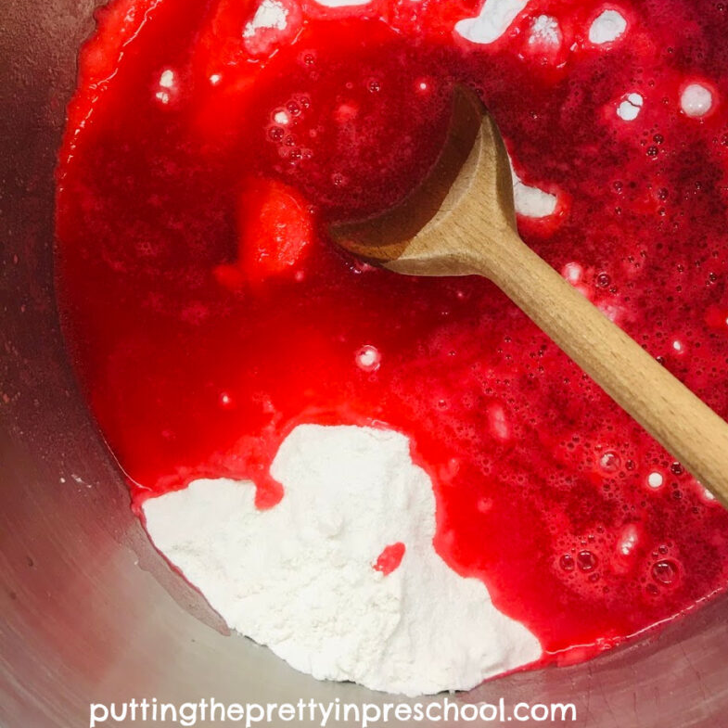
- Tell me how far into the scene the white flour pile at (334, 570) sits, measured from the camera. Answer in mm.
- Approx. 345 millimeters.
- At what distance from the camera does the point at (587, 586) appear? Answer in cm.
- Approx. 36.0 centimeters.
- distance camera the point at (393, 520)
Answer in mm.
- Approx. 348 millimeters.
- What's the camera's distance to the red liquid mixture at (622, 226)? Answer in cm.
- Approx. 36.0 centimeters.
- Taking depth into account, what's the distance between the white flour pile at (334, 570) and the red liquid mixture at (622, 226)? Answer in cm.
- Approx. 12.3 centimeters.
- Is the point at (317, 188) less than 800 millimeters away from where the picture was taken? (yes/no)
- Yes.
